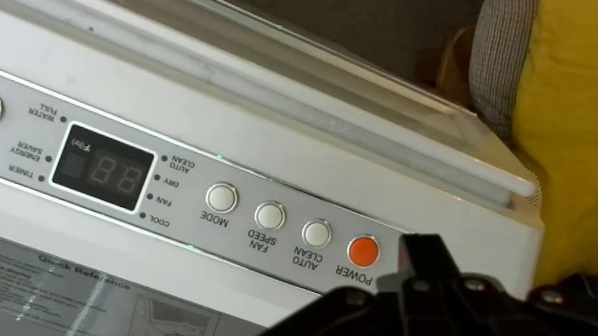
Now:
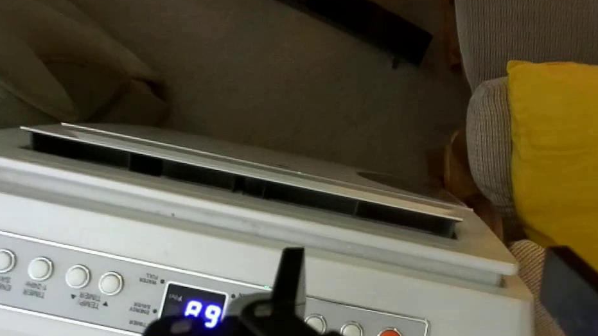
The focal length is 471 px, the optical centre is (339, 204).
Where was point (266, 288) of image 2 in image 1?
[211, 155]
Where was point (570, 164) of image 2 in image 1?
[588, 88]
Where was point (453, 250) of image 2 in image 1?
[464, 153]
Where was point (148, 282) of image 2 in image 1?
[42, 117]
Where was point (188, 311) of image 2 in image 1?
[97, 167]
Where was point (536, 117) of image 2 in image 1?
[566, 23]
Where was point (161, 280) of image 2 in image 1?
[61, 117]
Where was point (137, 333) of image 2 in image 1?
[19, 184]
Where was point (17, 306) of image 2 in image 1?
out of view
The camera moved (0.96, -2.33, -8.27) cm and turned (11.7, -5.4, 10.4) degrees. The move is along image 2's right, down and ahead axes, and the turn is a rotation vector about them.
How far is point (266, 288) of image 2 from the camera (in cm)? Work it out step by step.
In image 1: (211, 155)
Lens distortion: small
With the camera's turn undone = (211, 155) rotated by (-11.7, 5.4, -10.4) degrees = (259, 271)
Shift in y = 271 - 288 = -17 px
Pixels from centre = 271 - 204 = 67 px
Depth = (focal length * move down - pixels from centre * move ahead) / shift = (471 * (-2.33) - 67 * (-8.27)) / (-17) = (-1097.43 - (-554.09)) / (-17) = -543.34 / (-17) = 32.0 cm
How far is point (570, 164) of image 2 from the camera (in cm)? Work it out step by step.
In image 1: (588, 88)
Lens distortion: small
With the camera's turn undone = (588, 88) rotated by (-11.7, 5.4, -10.4) degrees = (619, 135)
Shift in x = 619 - 570 = 49 px
Pixels from centre = 619 - 339 = 280 px
Depth = (focal length * move right - pixels from centre * move ahead) / shift = (471 * 0.96 - 280 * (-8.27)) / 49 = (452.16 - (-2315.6)) / 49 = 2767.76 / 49 = 56.5 cm
